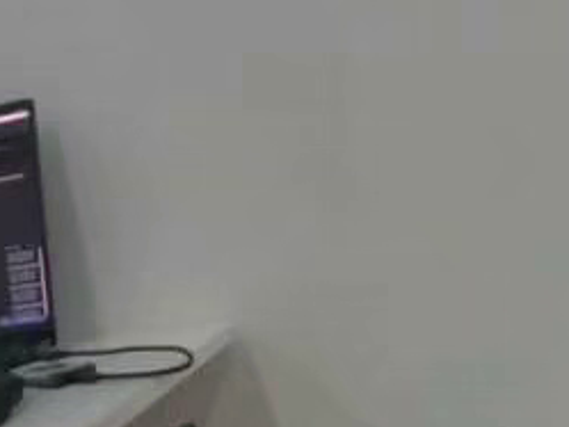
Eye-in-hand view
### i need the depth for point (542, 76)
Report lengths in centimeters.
67.4 centimeters

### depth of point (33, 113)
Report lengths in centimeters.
79.1 centimeters

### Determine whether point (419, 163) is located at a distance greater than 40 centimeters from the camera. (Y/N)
Y

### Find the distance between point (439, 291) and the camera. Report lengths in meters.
0.711 meters

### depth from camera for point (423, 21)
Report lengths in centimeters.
70.2 centimeters

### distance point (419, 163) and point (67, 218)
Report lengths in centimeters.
38.1 centimeters

